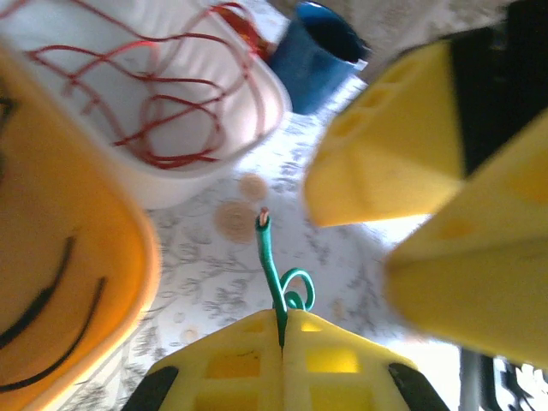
Distance between pixel 431,175 and pixel 284,327 please
[millimeters] Just the number.
Answer: 71
does pixel 284,327 exceed 40 millimeters in distance from the camera
Write 1 for yes and 0 for no.
Answer: 1
At what distance from the camera does pixel 241,157 appear? [millimeters] Just the number.
Answer: 223
I'd like to know the distance between pixel 241,157 and pixel 237,308. [millimeters] Just the number.
Answer: 107
